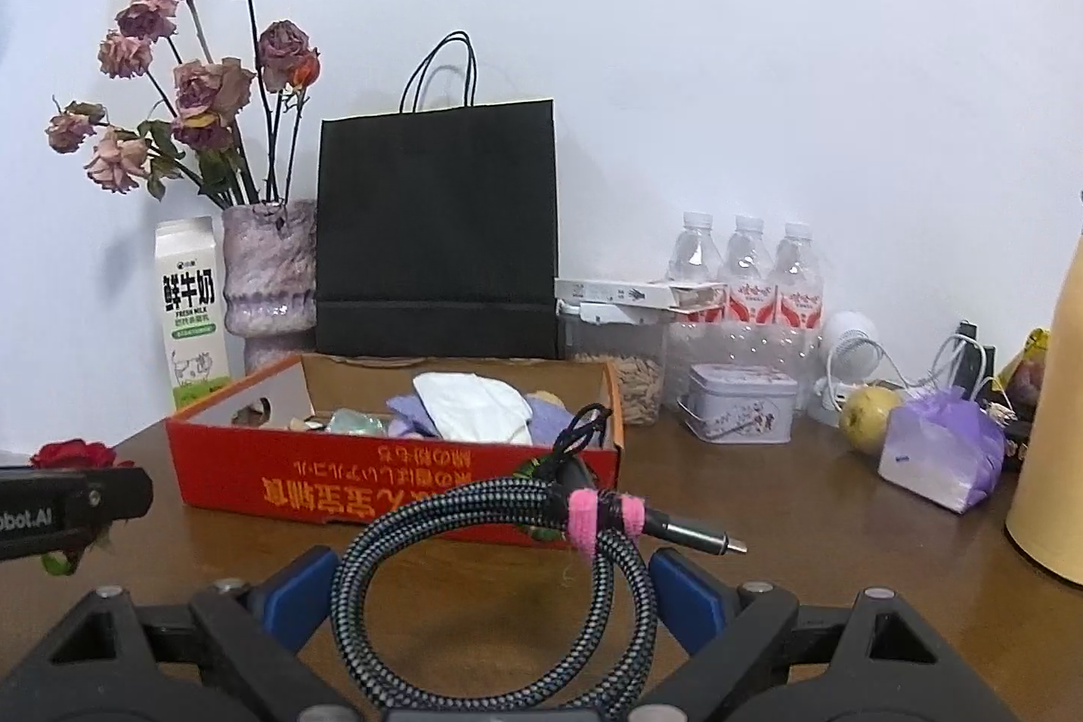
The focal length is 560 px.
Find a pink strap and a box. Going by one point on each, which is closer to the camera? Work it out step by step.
Pink strap: at (583, 503), depth: about 15.0 cm
Box: at (273, 472), depth: about 36.4 cm
Compare the depths: 15.0 < 36.4
Closer to the camera: pink strap
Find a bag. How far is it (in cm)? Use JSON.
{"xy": [437, 209], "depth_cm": 52.5}
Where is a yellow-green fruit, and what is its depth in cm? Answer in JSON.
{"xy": [864, 413], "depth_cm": 46.0}
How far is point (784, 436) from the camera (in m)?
0.52
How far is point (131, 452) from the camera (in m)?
0.50
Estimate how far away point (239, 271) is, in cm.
55.4
